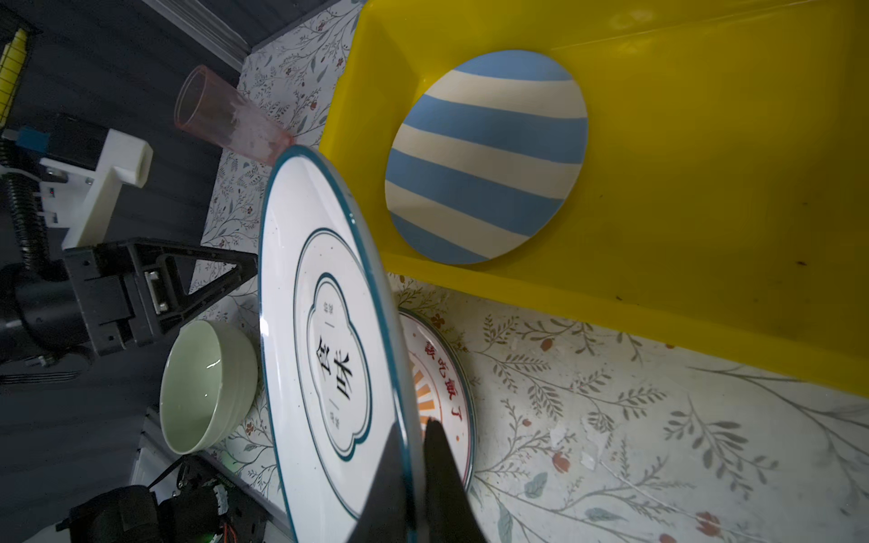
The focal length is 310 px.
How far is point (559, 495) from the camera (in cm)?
22.3
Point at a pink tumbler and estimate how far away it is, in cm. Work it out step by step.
Location: (215, 114)
Endpoints: (215, 143), (248, 99)
Span in pixels = √((248 - 215)² + (143 - 99)²) = 55 px
True span ≈ 7.4 cm
Depth = focal length · true span / span in pixels = 310 · 7.4 / 55 = 41.7 cm
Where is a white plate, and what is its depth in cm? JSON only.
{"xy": [336, 364], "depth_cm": 15.6}
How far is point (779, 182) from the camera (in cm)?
19.0
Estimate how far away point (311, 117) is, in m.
0.489
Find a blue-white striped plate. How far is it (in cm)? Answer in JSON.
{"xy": [487, 151], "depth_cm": 29.0}
